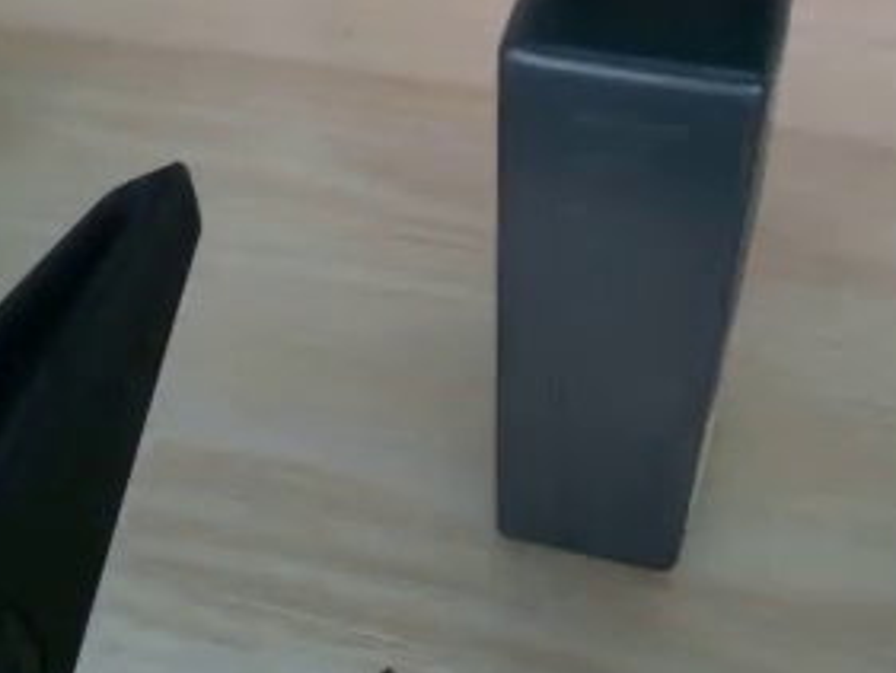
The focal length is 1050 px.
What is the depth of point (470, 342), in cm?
22.6
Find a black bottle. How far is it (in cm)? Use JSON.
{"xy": [652, 11], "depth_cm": 12.2}
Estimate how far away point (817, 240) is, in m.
0.25
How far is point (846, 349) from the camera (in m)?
0.23
